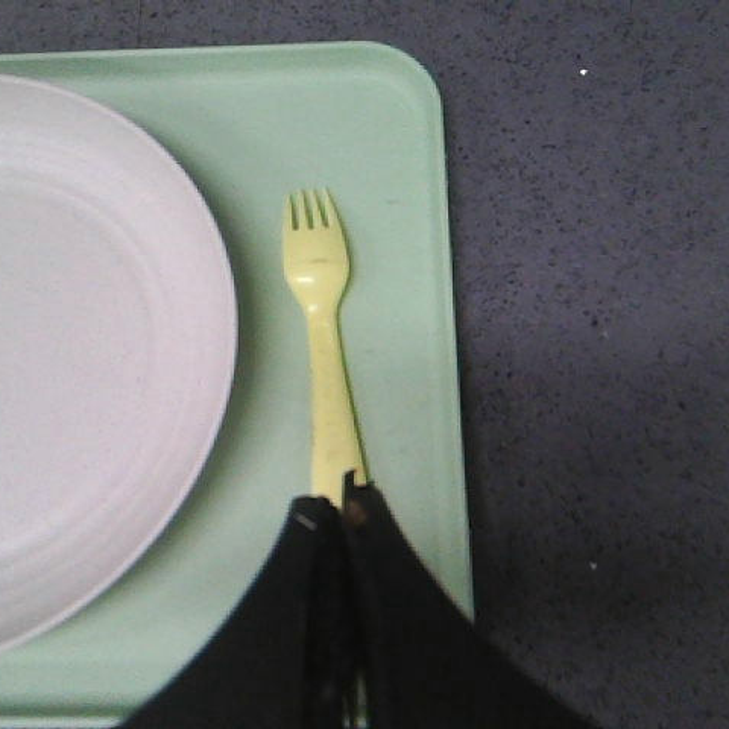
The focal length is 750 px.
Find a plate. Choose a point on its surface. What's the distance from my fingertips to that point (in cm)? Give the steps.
Where the fingertips would meet: pixel (343, 552), depth: about 11.7 cm
Plate: pixel (37, 394), depth: about 28.8 cm
Forward = object depth - fingertip depth = 28.8 - 11.7 = 17.1 cm
Right of the fingertips: about -11.3 cm
Down from the fingertips: about -1.4 cm
Distance = sqrt(forward^2 + right^2 + down^2) = sqrt(17.1^2 + (-11.3)^2 + (-1.4)^2) = 20.5 cm
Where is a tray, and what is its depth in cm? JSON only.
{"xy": [263, 122], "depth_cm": 32.2}
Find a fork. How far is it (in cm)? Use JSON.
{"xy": [315, 243], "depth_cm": 29.9}
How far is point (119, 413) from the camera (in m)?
0.285
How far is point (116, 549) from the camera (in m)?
0.248
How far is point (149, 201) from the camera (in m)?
0.298
